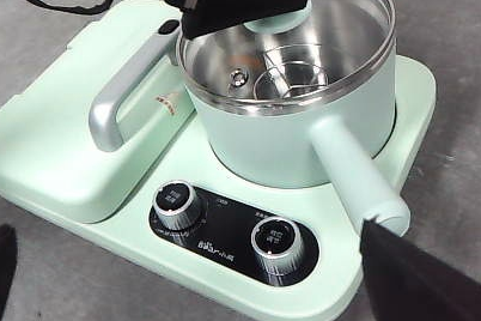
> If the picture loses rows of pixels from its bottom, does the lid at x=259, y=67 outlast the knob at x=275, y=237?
yes
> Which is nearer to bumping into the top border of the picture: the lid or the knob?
the lid
